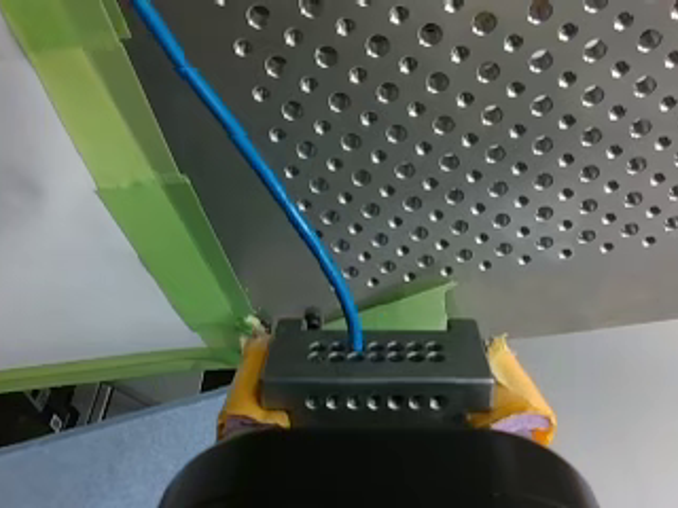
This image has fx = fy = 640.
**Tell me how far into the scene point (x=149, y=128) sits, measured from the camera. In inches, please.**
10.9 in.

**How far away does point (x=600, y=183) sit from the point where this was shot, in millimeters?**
288 mm.

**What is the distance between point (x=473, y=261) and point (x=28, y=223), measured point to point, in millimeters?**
222 mm.

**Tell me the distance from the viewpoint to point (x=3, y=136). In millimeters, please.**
285 mm.

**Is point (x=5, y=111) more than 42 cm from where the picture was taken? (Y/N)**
N.

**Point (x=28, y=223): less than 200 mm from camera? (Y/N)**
N.

